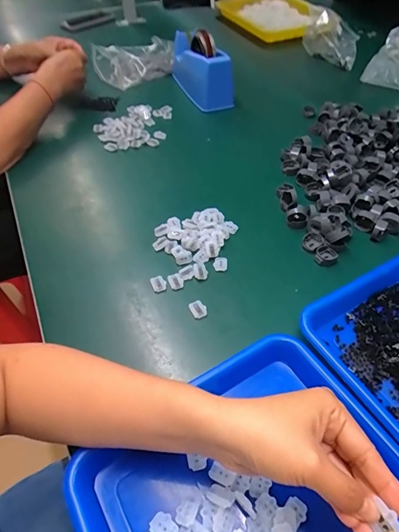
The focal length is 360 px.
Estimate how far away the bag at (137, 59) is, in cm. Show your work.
Opposite edges: (93, 67), (173, 56)
Real span ≈ 19.4 cm
Span in the image = sqrt((173 - 93)^2 + (67 - 56)^2) = 81 px
Distance from the camera = focal length * real span / span in the image = 360 * 19.4 / 81 = 86.2 cm
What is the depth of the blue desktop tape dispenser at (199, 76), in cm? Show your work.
Opposite edges: (177, 31), (232, 107)
Real span ≈ 19.8 cm
Span in the image = sqrt((232 - 177)^2 + (107 - 31)^2) = 94 px
Distance from the camera = focal length * real span / span in the image = 360 * 19.8 / 94 = 75.8 cm
